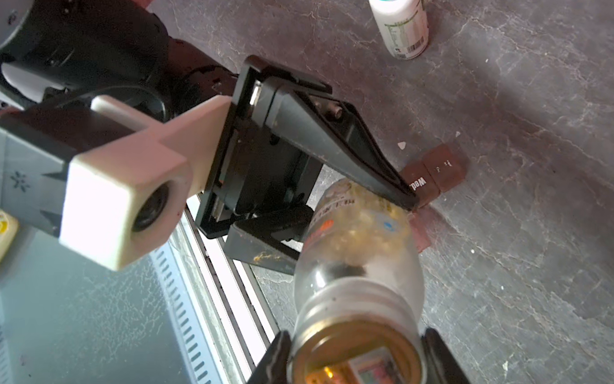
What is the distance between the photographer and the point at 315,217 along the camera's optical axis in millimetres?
140

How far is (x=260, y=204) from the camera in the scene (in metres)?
0.186

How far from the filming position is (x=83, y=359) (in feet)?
1.672

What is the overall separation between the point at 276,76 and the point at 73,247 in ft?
0.341

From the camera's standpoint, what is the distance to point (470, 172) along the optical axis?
0.287m

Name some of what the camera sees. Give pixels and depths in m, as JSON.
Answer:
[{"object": "tiny pills", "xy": [362, 204], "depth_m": 0.129}]

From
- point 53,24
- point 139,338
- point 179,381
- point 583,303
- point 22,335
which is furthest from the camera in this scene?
point 22,335

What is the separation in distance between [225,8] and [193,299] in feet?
1.341

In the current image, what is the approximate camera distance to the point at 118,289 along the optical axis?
19.59 inches

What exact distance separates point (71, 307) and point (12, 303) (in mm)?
161

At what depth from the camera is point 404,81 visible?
0.334m

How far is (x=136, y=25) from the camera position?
6.81 inches

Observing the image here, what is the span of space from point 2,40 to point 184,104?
7.7 centimetres

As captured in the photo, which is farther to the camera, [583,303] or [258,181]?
[583,303]

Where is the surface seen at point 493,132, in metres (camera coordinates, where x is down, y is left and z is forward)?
(-0.056, -0.189, 0.281)

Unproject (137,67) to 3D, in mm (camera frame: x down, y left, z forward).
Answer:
(-65, 92, 180)

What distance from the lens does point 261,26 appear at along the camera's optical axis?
0.450 m
